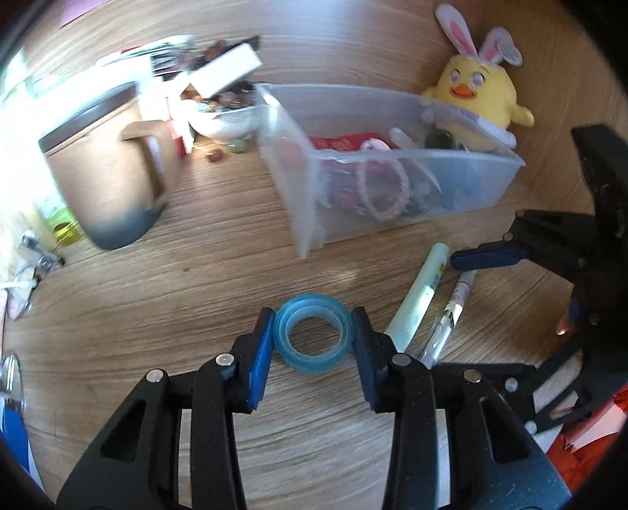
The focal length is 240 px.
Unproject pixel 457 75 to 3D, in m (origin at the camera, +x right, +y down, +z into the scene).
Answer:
(0.230, -0.289, 0.255)

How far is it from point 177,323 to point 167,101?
0.653 feet

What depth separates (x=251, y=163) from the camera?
0.766 ft

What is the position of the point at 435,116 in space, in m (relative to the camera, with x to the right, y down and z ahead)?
(0.176, -0.199, 0.275)

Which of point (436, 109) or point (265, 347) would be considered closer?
point (265, 347)

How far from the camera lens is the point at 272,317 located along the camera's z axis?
114mm

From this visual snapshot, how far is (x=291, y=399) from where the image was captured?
108mm

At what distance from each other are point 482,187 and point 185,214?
0.27 meters

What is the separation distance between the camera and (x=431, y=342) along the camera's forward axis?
12.9 centimetres

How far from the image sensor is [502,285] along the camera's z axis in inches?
6.46

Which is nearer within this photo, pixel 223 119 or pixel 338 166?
pixel 338 166

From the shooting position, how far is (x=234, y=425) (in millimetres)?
95

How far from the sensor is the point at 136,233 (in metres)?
0.15

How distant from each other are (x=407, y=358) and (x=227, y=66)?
28.5 centimetres

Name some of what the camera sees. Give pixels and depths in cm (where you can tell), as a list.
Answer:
- clear bin (392, 165)
- blue tape roll (311, 337): 13.1 cm

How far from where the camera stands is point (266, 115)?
0.567ft

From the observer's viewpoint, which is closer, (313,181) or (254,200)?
(313,181)

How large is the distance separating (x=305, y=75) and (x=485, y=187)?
0.28 meters
